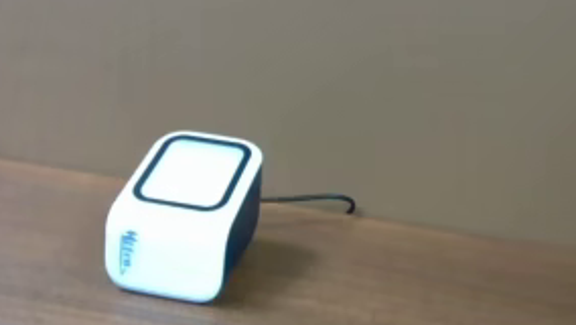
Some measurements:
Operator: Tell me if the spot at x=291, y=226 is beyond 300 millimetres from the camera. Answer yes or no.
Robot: Yes
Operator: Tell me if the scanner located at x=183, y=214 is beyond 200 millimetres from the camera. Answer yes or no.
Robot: Yes
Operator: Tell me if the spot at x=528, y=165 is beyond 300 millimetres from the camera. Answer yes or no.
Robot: Yes
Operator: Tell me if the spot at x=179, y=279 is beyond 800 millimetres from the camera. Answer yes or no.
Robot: No
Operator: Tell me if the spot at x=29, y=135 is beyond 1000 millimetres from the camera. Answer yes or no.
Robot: No
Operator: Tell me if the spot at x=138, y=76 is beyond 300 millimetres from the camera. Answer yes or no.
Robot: Yes
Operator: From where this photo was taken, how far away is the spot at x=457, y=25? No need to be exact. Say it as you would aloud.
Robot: Five hundred sixty millimetres
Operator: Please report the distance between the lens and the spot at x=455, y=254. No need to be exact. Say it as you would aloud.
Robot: Five hundred sixty-four millimetres
